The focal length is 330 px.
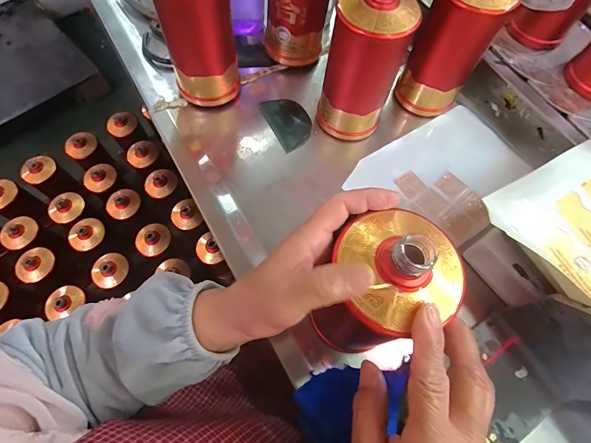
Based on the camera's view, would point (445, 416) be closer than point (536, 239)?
Yes

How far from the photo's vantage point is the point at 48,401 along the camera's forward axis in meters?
0.240

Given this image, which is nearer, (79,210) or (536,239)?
(536,239)

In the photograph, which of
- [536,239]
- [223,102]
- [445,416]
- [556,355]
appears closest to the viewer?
[445,416]

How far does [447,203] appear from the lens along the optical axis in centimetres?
44.3

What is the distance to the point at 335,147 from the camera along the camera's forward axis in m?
0.533

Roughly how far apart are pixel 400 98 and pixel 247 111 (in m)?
0.235

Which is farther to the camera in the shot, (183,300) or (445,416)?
(183,300)

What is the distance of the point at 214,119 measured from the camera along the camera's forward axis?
1.628 feet

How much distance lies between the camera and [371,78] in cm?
38.1

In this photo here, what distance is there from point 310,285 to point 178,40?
1.184 feet

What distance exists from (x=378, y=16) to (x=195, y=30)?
0.695 ft

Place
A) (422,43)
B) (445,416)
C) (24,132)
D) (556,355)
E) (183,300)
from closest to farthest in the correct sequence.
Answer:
(445,416) → (183,300) → (556,355) → (422,43) → (24,132)

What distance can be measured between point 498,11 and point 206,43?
1.100 feet

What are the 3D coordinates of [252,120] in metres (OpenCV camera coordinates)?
(-0.065, -0.152, 0.497)

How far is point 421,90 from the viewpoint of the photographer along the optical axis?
0.487m

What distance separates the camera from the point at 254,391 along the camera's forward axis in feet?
1.368

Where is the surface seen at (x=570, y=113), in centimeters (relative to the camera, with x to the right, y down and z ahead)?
(39.7, -15.6, 47.6)

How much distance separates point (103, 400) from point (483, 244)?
0.401m

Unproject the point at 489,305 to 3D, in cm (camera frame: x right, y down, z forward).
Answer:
(22.2, 9.6, 37.6)

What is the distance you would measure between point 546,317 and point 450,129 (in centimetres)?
29.9

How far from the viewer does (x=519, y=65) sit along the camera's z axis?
50.9cm

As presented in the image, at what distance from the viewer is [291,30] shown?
467mm
